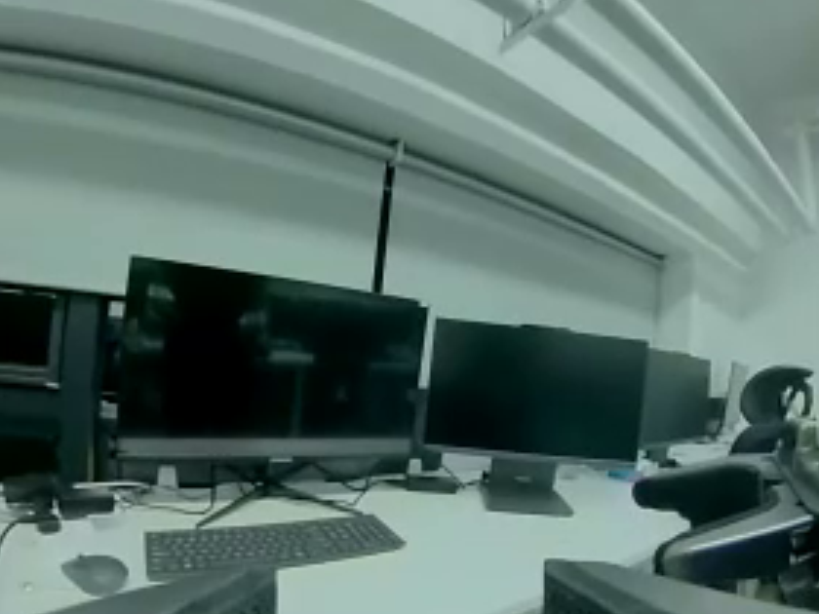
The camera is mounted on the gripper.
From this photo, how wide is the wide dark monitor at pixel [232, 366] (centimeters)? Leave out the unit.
35.4
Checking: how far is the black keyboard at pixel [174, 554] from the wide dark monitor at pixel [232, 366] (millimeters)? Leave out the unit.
345
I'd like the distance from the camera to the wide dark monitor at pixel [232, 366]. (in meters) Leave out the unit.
0.787
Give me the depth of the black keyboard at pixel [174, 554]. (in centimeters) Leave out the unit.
57.8
